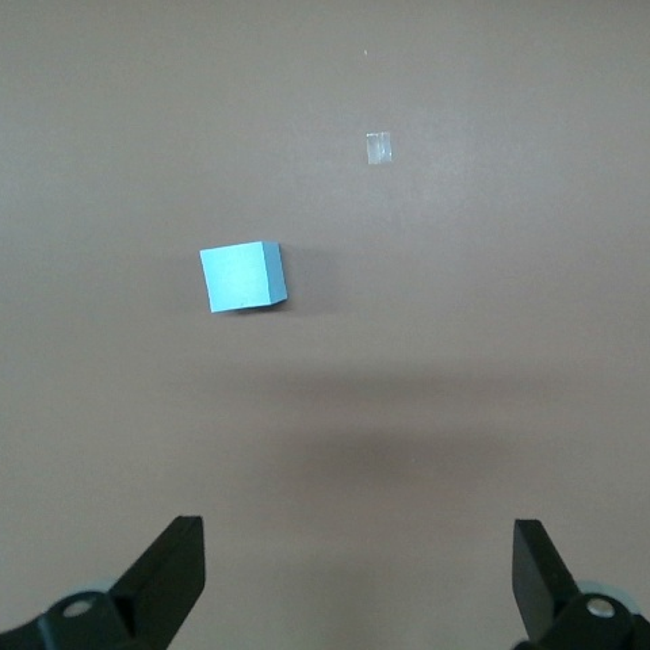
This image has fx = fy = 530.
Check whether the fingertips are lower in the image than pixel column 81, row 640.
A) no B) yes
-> A) no
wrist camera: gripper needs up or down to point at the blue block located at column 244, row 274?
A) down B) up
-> B) up
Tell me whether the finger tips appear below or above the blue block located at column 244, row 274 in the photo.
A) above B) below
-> B) below
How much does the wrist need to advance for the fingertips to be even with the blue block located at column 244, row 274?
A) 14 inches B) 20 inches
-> A) 14 inches
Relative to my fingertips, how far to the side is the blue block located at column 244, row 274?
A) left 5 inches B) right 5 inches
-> A) left 5 inches
